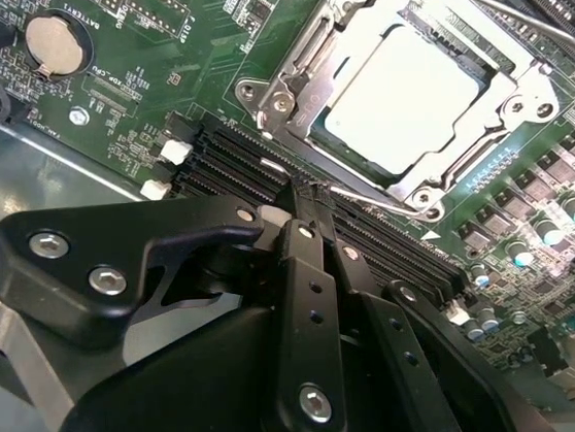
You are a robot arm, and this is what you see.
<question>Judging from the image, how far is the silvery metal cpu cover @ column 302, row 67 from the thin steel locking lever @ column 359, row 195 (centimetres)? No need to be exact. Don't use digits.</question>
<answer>six centimetres</answer>
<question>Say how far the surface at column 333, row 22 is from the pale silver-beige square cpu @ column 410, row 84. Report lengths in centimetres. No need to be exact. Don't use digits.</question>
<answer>three centimetres</answer>
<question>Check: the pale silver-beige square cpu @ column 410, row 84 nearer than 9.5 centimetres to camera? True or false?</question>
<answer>false</answer>
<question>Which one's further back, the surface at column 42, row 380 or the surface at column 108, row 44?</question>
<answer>the surface at column 108, row 44</answer>
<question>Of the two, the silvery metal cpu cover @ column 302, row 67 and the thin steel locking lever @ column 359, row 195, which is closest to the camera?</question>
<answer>the silvery metal cpu cover</answer>
